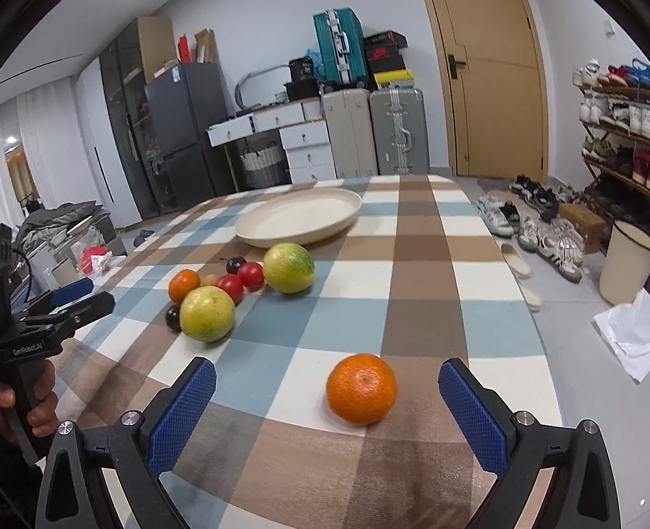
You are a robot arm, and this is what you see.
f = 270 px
The point at (311,139) nearer to the lens than the point at (475,244)? Return a boolean.
=> false
I need to know: is the point at (197,197) over 600 centimeters from the camera? Return a boolean.
=> false
Depth difference? the point at (374,276) vs. the point at (199,298). In cm, please.
=> About 7 centimeters further away.
